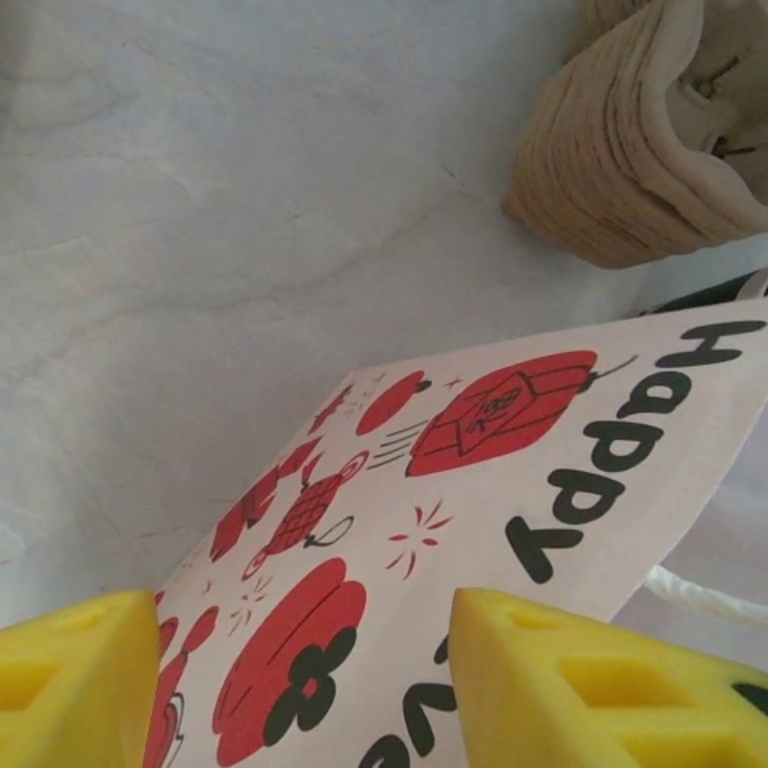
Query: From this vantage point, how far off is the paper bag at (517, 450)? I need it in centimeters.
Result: 14.5 centimeters
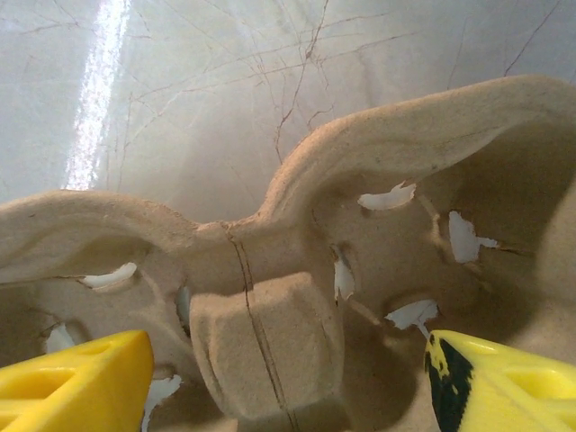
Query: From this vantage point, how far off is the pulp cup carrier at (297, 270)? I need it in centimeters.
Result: 9.2 centimeters
